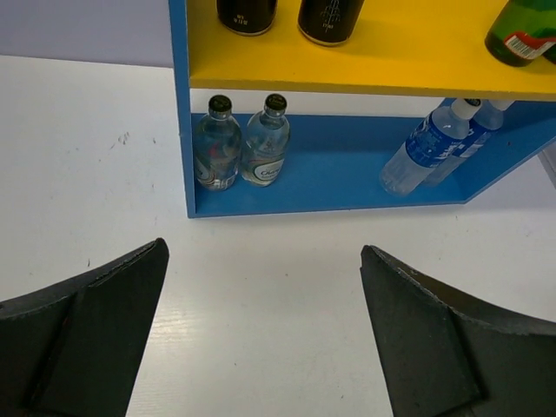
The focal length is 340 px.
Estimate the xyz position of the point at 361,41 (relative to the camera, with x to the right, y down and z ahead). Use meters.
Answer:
(0.089, -0.178, 0.355)

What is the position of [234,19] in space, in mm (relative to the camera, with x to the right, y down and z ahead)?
(-39, -176, 311)

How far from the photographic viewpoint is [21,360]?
0.216 feet

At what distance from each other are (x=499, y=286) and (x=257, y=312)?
16.52 inches

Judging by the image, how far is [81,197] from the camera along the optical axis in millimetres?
505

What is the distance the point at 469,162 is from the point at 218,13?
51.3cm

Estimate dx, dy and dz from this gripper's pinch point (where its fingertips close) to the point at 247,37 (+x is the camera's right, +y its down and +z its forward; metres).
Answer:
(-0.022, -0.183, 0.174)

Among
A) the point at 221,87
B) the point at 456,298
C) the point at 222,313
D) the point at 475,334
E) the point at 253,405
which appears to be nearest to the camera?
the point at 475,334

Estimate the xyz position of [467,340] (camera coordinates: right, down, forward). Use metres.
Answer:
(0.038, 0.026, 0.067)

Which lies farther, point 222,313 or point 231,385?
point 222,313

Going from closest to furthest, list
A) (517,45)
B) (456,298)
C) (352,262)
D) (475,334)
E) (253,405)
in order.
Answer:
(475,334)
(456,298)
(517,45)
(253,405)
(352,262)

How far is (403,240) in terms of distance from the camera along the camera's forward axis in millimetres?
580

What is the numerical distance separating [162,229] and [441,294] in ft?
1.541

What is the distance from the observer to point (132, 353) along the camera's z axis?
116 millimetres

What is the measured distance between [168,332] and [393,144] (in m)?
0.517

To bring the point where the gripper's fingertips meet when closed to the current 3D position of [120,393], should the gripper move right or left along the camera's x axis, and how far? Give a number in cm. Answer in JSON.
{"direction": "left", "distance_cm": 4.4}

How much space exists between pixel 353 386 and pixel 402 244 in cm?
24.2

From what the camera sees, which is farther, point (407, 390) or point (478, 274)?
point (478, 274)

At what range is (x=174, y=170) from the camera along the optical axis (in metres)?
0.554

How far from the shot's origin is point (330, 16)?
0.311 m

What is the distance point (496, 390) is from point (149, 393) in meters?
0.445

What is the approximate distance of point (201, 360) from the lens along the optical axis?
0.439 m

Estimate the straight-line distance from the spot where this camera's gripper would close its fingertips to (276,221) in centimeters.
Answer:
40.0

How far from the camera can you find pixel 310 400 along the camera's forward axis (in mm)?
442

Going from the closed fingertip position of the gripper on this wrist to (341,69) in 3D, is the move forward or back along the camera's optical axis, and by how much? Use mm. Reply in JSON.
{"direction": "forward", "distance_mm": 180}

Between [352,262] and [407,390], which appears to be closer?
[407,390]

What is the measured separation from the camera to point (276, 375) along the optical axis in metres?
0.448
